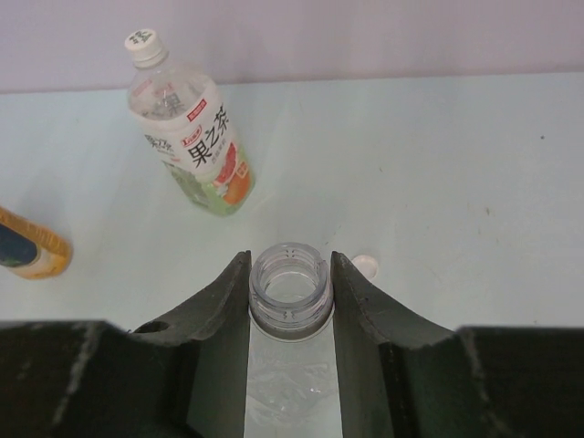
> Width of the whitish translucent cap at (144, 46) please. Give it in centimeters. No need to be exact. Write numbers in words.
Three centimetres.
> Can you tell how far the orange bottle is from the camera in centimeters? No need to be exact. Write numbers in words.
Forty-two centimetres.
